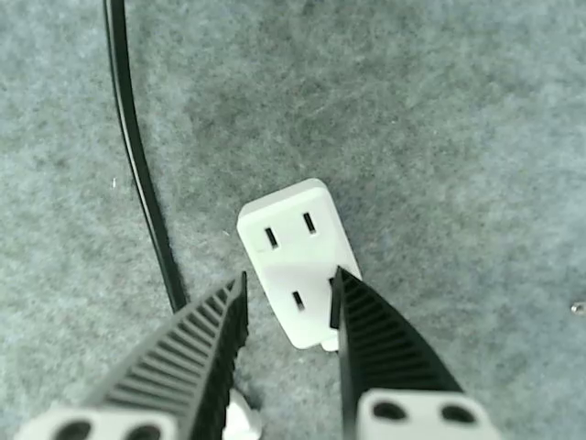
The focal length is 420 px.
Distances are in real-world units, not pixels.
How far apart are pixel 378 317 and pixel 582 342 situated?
9.2 cm

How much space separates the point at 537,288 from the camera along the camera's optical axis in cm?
13.7

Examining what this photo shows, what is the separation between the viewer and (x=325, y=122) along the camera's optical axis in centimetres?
12.6

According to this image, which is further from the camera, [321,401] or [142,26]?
[321,401]

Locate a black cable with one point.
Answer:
(138, 164)

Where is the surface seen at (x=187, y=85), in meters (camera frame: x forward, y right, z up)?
(0.123, -0.029, 0.038)

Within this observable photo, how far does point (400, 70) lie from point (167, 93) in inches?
2.72

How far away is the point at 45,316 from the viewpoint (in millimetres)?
140

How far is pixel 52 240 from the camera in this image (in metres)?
0.134

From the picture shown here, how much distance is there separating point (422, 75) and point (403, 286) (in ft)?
0.216

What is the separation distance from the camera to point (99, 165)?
12.9 centimetres

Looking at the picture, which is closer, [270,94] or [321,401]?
[270,94]

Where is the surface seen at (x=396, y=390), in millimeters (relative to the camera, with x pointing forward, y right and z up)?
(78, 21, -32)

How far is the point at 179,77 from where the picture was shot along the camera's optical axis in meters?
0.123

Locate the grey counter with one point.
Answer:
[458, 138]

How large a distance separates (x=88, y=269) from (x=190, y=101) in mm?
64

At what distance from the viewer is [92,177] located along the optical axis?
0.425ft

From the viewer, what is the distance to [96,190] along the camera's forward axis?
0.130m

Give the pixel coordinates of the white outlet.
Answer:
[288, 237]
